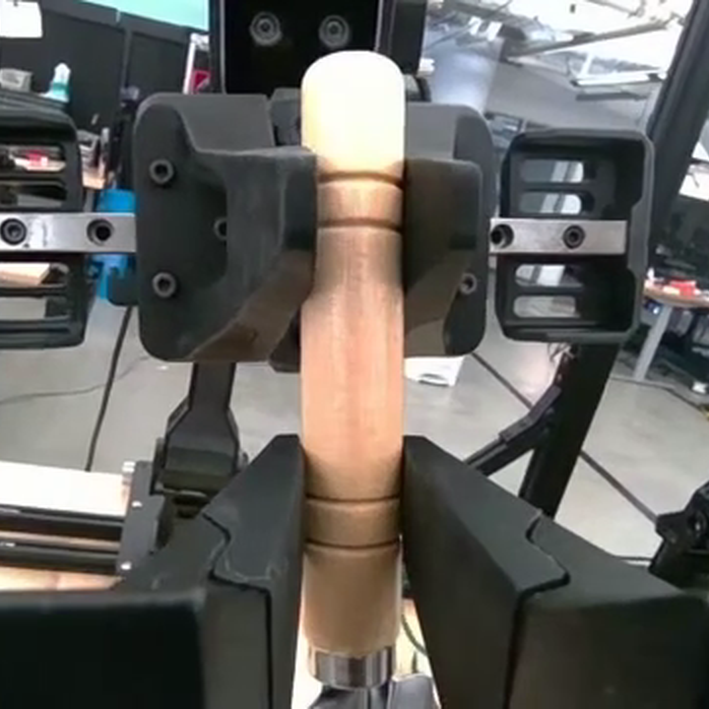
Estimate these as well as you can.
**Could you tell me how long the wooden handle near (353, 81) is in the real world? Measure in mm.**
Best guess, 91 mm.

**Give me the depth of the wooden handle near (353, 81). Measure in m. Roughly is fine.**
Depth: 0.09 m.

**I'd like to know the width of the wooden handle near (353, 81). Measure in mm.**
Close to 15 mm.

